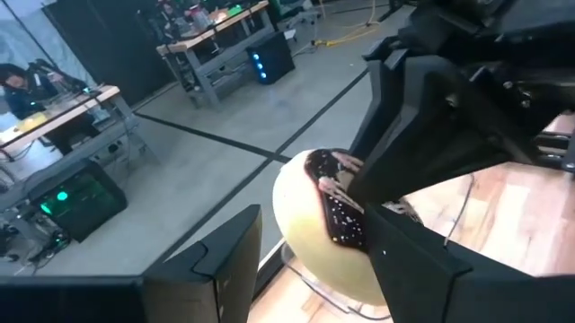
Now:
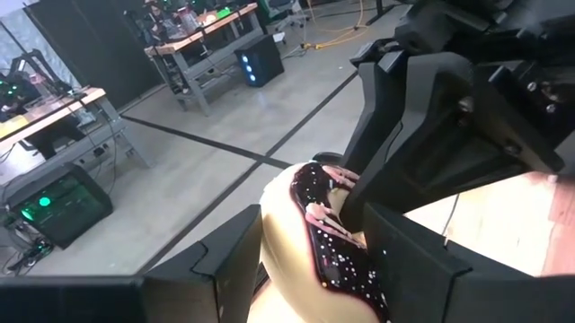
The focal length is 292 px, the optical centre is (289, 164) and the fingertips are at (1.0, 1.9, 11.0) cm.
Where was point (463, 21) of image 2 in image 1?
[456, 24]
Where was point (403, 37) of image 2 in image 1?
[405, 37]
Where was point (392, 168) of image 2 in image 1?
[391, 155]
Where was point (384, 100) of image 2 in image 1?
[387, 95]
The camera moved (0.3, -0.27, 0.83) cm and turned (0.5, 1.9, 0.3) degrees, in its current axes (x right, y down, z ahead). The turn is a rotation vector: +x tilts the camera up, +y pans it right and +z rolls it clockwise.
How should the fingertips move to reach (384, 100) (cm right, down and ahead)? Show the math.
Match in image 1: (387, 95)
Lens distortion: small
With the camera's turn undone = (387, 95) rotated by (-0.5, -1.9, -0.3) degrees = (376, 98)
Disparity in x = 376 − 384 = -8 px, too small to triangulate
Depth ≈ 14.7 cm
Right of the camera = (x − centre x) × depth / focal length = (384 − 289) × 14.7 / 292 = 4.8 cm
Down from the camera = (y − centre y) × depth / focal length = (100 − 164) × 14.7 / 292 = -3.2 cm
Offset = (right, down, depth) − fingertips = (4.8, -3.2, 14.7) − (1.0, 1.9, 11.0) = (3.8, -5.1, 3.7) cm
Between the fingers? no
